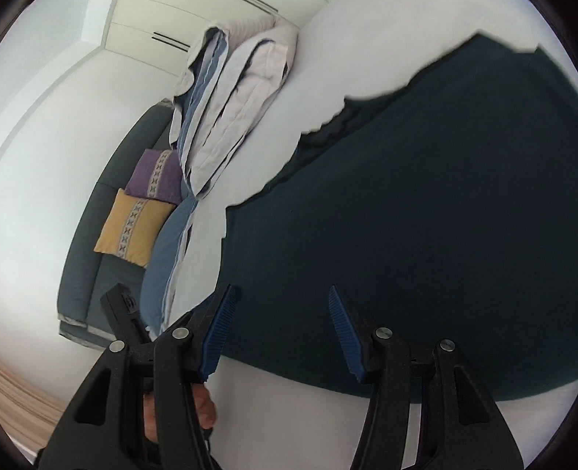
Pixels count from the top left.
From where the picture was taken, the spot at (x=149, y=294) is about 964 millimeters away.
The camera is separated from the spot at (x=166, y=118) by 1597 millimeters.
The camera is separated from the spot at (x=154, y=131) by 1502 millimeters.
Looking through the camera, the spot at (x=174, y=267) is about 888 millimeters away.
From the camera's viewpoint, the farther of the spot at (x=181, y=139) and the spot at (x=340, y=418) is the spot at (x=181, y=139).
